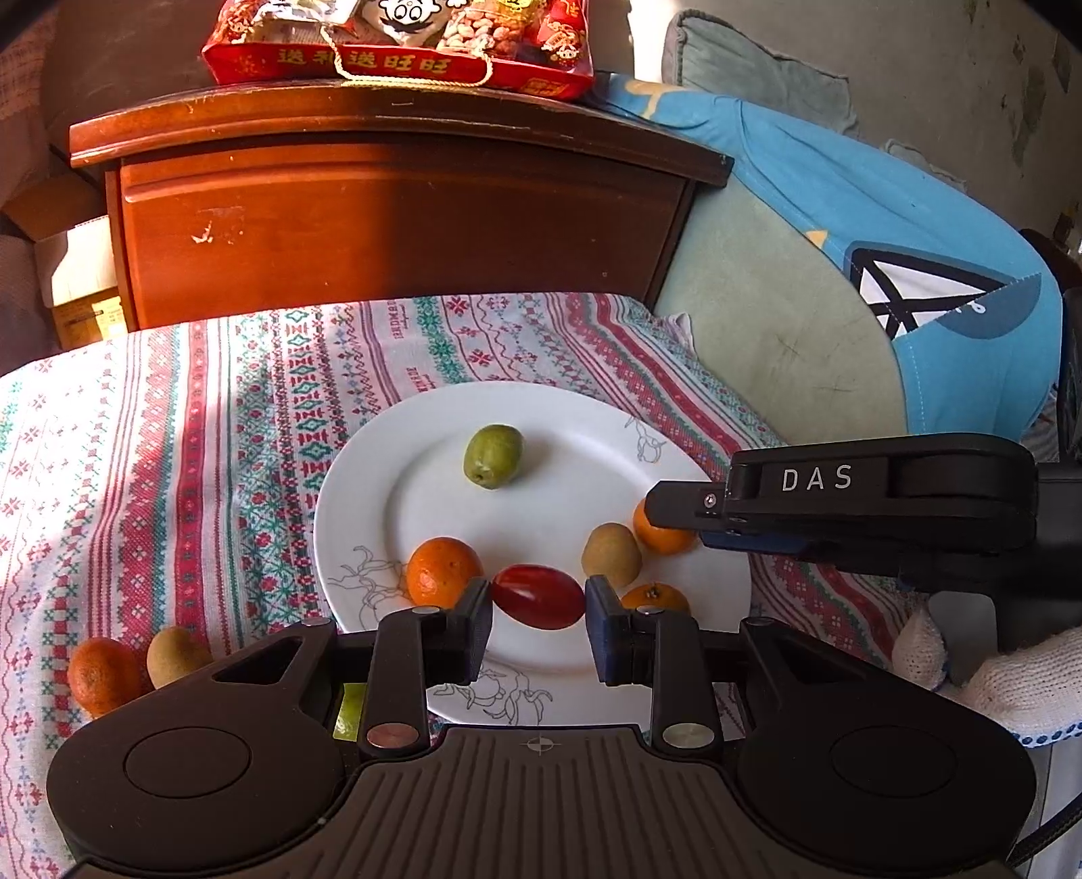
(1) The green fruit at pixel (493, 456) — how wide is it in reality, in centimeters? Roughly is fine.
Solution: I'd put it at 3 centimeters.
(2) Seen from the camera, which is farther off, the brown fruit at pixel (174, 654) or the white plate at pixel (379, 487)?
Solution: Probably the white plate.
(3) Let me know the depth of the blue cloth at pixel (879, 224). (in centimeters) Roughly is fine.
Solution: Looks like 25 centimeters.
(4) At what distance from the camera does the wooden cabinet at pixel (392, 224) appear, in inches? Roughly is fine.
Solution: Roughly 12 inches from the viewpoint.
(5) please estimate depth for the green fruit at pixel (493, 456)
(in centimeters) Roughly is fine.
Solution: Its depth is about 23 centimeters.
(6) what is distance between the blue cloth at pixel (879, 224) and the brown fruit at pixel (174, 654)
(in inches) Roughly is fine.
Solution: I'd say 17 inches.
